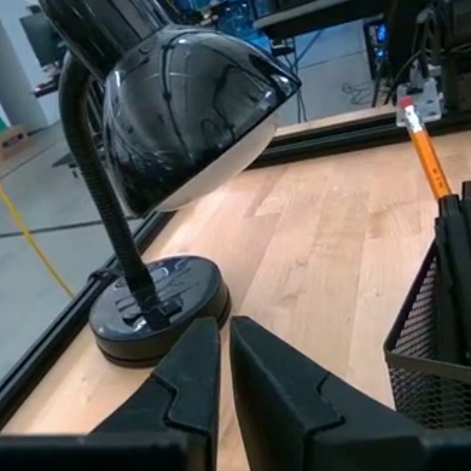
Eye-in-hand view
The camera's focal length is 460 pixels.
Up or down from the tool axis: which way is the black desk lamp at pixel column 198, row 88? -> Up
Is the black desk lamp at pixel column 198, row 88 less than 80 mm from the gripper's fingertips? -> No
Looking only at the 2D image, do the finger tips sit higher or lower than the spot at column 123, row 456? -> Higher
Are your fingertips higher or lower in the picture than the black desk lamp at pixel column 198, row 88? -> Lower
